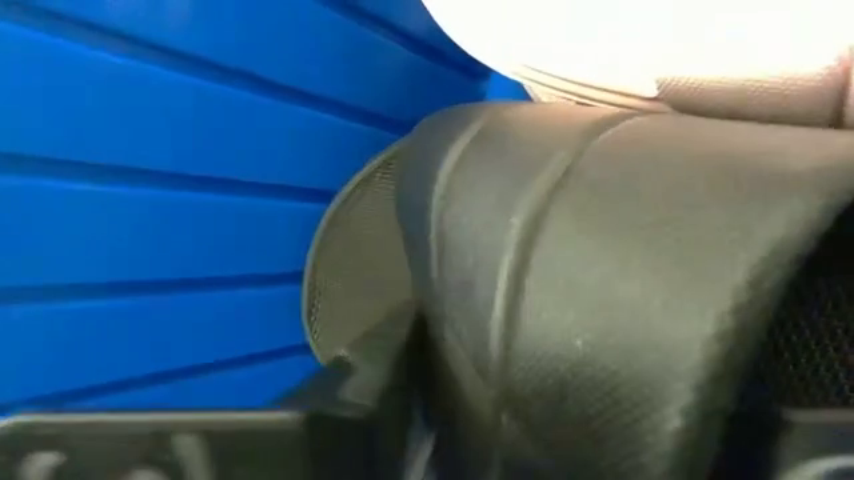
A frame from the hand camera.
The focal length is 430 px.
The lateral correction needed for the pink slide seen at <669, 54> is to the right.
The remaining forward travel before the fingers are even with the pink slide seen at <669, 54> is 0.011 m.
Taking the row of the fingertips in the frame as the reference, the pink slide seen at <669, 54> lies above it.
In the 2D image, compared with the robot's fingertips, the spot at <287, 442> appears lower.
